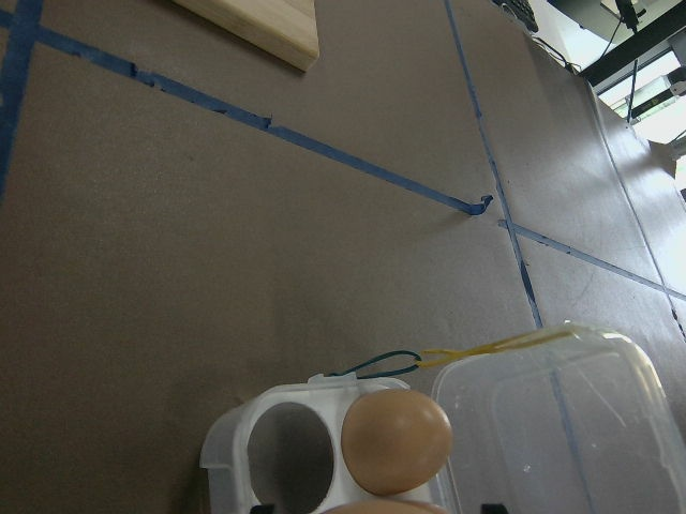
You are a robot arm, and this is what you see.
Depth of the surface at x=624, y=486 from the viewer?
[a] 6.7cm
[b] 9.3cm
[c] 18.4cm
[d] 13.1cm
[c]
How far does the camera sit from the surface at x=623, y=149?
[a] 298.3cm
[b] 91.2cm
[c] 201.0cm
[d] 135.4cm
[b]
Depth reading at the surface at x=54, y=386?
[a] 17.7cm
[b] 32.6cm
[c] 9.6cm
[a]
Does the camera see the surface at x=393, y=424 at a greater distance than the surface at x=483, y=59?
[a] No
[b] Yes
[a]
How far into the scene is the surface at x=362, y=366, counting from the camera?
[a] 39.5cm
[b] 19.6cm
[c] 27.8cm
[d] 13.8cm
[c]
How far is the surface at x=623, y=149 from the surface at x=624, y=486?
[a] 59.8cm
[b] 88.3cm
[b]
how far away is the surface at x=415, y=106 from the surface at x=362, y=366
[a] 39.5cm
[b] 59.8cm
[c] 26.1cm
[c]
